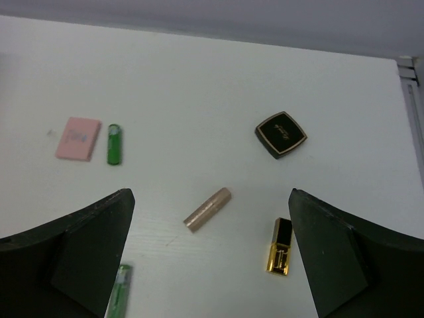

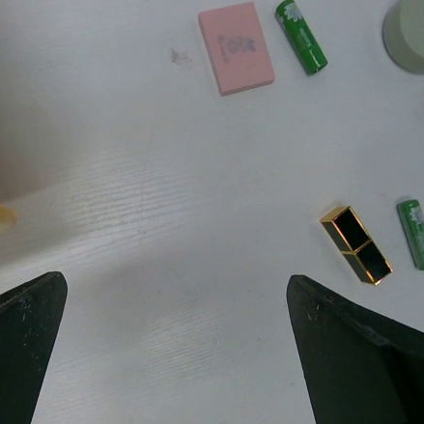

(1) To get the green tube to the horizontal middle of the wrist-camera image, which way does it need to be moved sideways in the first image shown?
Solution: right
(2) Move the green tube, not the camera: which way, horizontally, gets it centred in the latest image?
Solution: left
